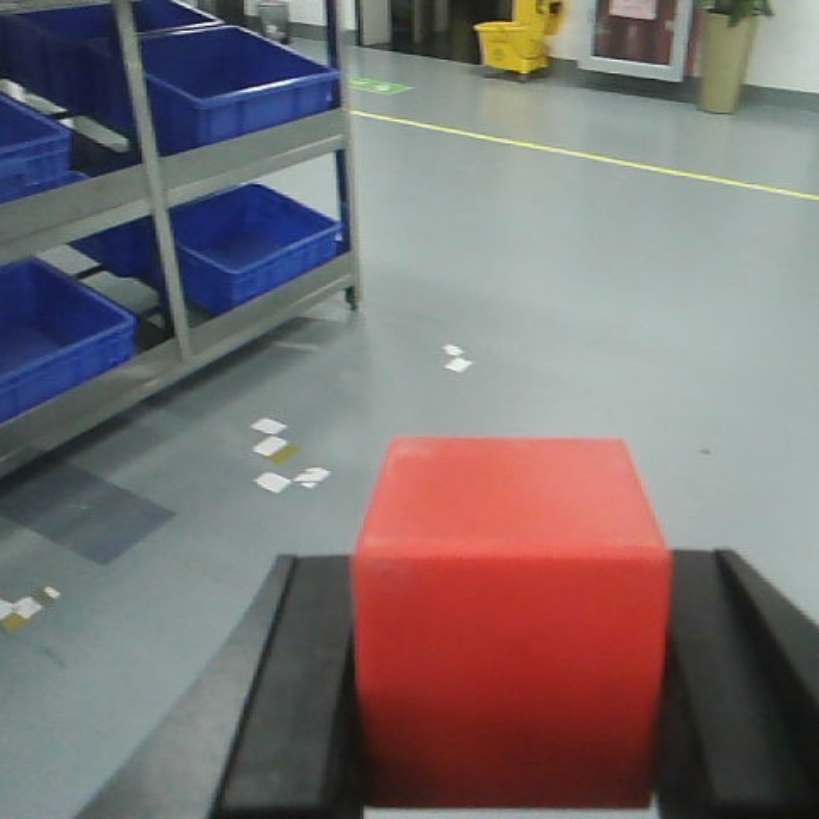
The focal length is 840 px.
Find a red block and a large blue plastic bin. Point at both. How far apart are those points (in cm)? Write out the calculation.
Red block: at (512, 558), depth ≈ 8.5 cm
Large blue plastic bin: at (38, 333), depth ≈ 182.7 cm
Offset in the image plane ≈ 100.7 cm
Depth offset = 182.7 − 8.5 = 174.2 cm
Total distance = √(offset in the image plane² + depth offset²) = √(100.7² + 174.2²) = 201.2 cm
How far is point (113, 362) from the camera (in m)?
1.74
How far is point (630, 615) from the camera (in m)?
0.09
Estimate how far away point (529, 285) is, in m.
2.61
